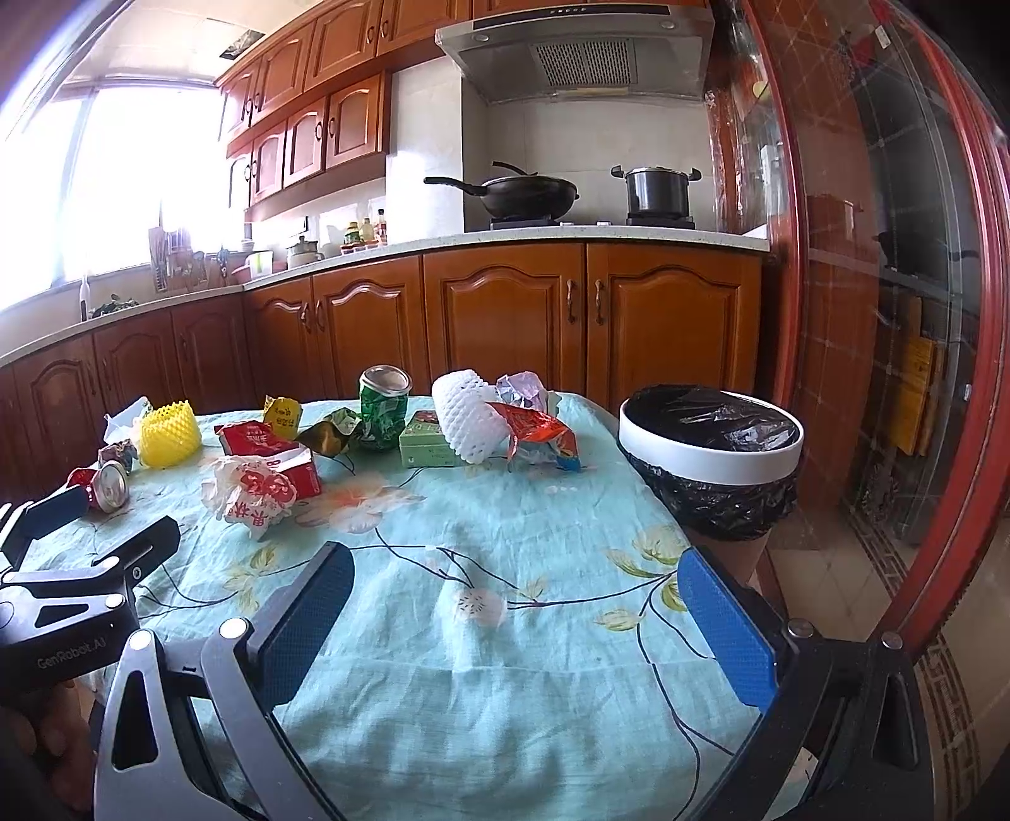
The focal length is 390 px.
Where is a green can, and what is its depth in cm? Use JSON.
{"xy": [384, 383], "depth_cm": 36.5}
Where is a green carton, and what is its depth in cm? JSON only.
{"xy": [422, 443], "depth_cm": 34.3}
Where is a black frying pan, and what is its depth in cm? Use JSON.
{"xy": [528, 195], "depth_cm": 103.1}
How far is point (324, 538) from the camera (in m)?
0.248
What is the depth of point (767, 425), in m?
0.373
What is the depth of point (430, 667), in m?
0.152
